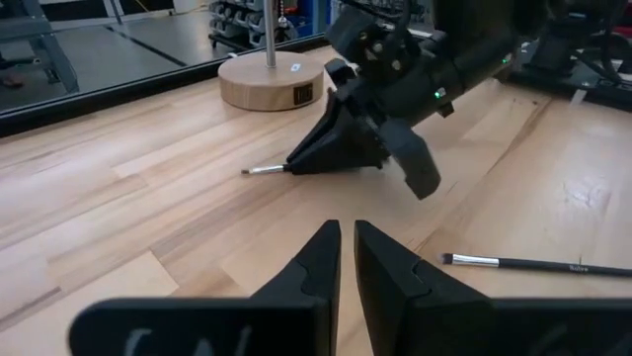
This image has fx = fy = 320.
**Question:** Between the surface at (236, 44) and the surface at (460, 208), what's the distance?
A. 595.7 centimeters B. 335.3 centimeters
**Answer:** B

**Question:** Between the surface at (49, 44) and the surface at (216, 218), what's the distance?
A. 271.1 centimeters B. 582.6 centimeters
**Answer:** A

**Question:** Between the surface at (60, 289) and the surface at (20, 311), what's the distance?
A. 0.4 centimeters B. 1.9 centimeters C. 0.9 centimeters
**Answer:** B

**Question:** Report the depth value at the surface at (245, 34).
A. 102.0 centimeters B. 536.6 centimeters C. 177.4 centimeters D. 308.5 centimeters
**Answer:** D

